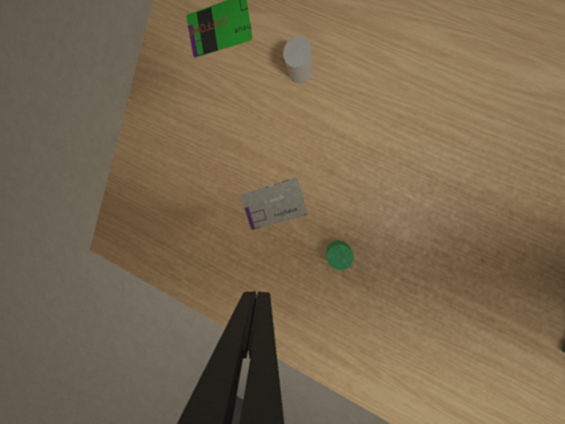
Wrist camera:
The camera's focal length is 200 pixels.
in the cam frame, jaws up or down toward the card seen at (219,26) up
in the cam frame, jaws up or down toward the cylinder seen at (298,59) up
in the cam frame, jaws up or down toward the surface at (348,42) up
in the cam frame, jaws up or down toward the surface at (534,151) up
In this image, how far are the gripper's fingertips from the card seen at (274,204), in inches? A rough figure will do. approx. 7 inches
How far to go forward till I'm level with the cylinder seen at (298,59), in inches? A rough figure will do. approx. 7 inches
